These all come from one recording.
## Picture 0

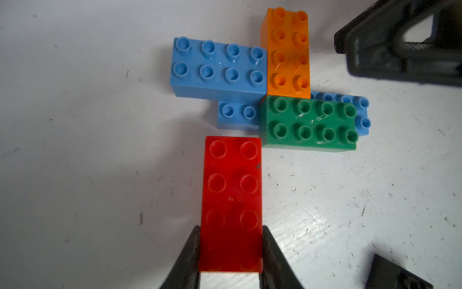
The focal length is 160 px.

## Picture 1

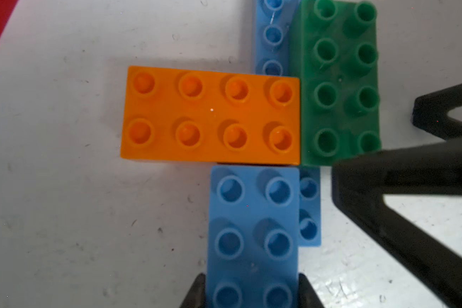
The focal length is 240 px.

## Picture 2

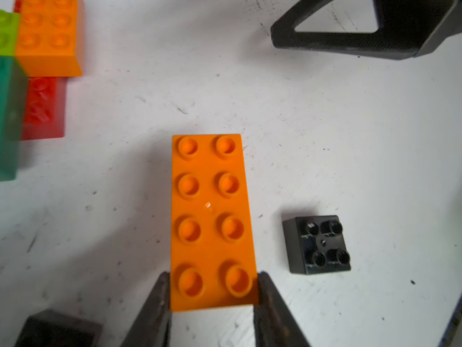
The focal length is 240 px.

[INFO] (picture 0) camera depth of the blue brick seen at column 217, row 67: 0.107m
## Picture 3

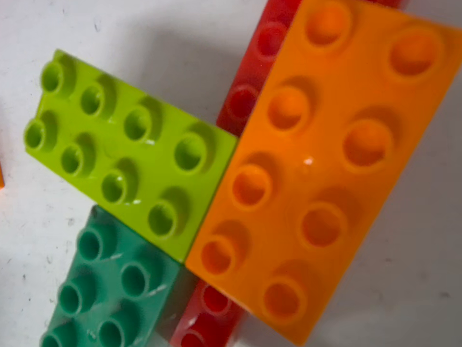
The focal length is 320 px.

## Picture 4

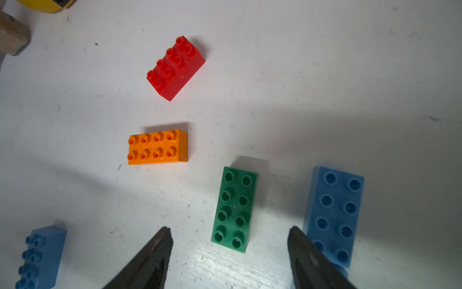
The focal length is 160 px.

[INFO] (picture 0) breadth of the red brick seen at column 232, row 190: 0.031m
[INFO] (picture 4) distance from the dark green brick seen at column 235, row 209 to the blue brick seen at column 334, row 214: 0.079m
